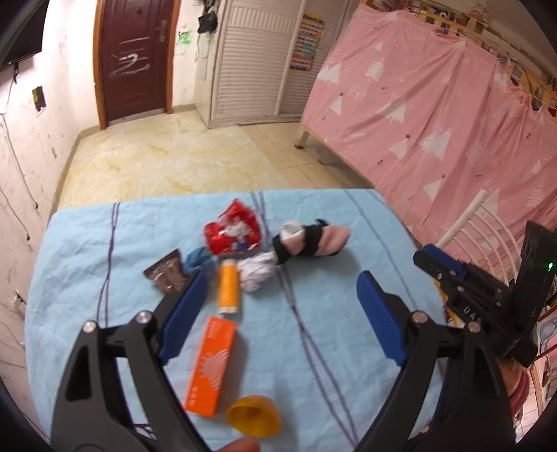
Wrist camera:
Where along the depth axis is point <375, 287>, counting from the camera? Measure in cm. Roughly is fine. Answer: 9 cm
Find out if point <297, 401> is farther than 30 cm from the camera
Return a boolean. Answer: false
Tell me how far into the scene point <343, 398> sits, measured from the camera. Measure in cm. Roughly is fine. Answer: 15 cm
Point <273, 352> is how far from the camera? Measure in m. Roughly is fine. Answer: 0.17 m
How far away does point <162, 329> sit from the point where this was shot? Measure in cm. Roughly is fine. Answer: 6 cm
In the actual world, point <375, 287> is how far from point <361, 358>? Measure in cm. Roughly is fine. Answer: 15 cm
